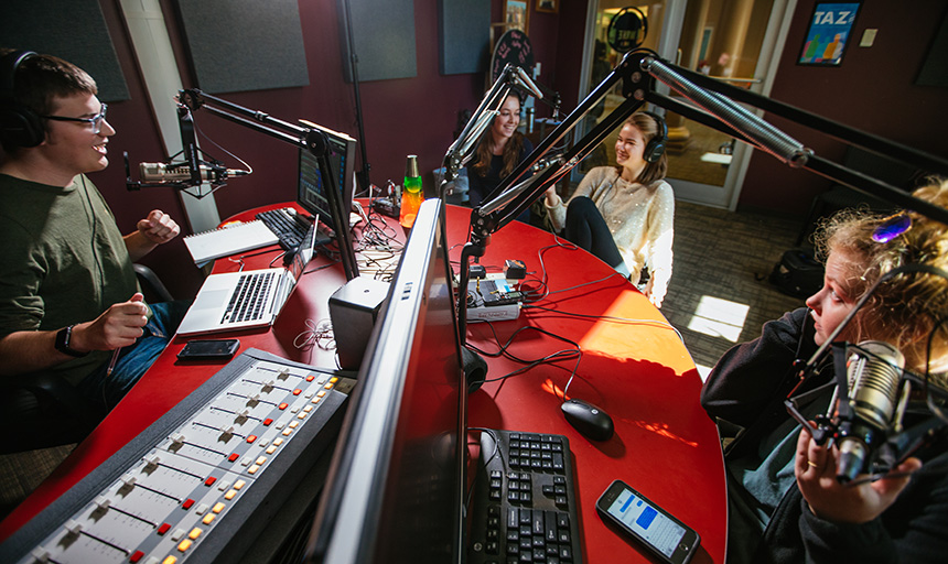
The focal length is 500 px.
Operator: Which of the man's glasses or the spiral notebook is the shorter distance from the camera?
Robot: man's glasses
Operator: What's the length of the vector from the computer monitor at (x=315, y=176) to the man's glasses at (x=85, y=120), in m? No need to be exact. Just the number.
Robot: 0.5
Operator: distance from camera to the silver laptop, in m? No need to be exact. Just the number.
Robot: 1.2
